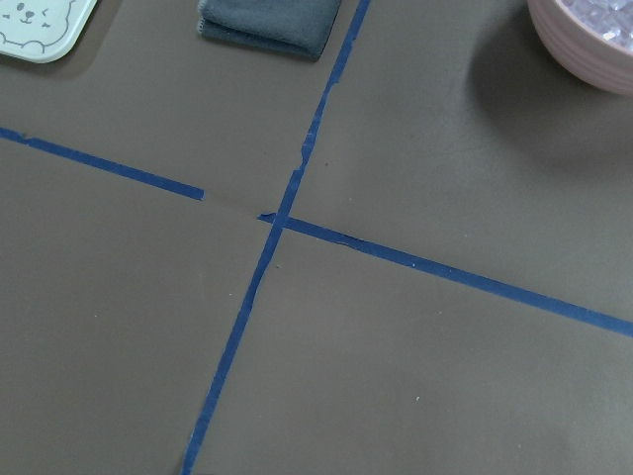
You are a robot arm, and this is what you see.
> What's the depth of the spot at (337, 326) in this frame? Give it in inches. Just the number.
13.8
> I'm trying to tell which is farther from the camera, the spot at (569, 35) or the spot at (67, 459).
spot at (67, 459)
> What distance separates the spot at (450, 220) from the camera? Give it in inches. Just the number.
14.1
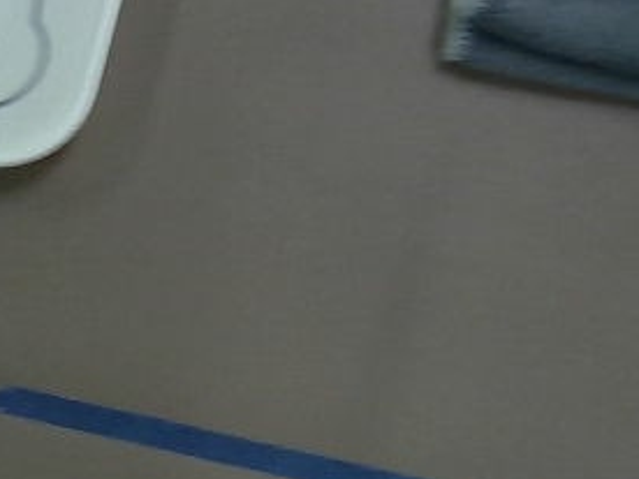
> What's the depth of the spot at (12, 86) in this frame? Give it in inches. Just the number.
14.2
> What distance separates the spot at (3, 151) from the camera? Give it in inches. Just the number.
14.0
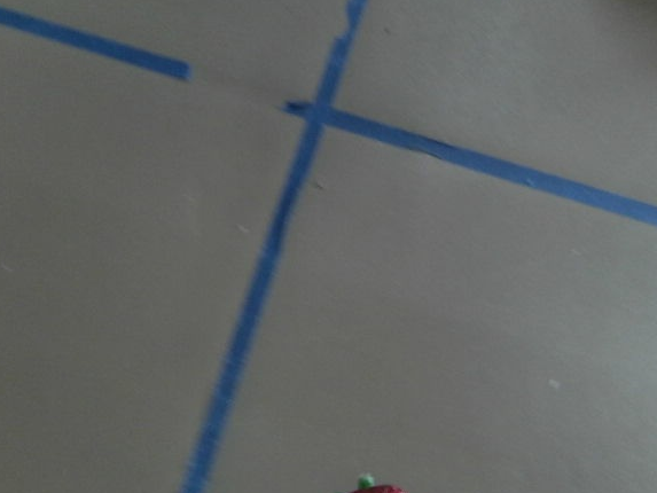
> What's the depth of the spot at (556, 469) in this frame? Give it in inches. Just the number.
9.3
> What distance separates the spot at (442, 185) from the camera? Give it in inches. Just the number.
10.5
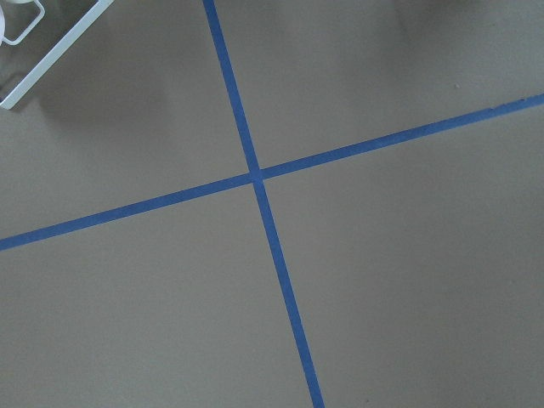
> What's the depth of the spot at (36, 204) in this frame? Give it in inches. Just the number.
14.3
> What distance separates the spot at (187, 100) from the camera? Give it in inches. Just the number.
14.5
